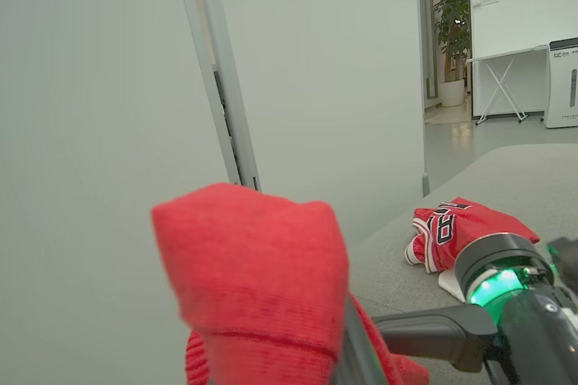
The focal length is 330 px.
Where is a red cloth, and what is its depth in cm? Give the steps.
Location: (461, 221)
Opposite edges: (407, 245), (514, 217)
Apparent span = √((514 − 407)² + (245 − 217)²) = 111 px
Actual span ≈ 16.2 cm
Depth = focal length × actual span ÷ apparent span = 330 × 16.2 ÷ 111 = 48.2 cm
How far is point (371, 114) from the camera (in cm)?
104.4
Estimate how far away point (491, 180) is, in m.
0.805
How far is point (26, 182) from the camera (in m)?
0.451
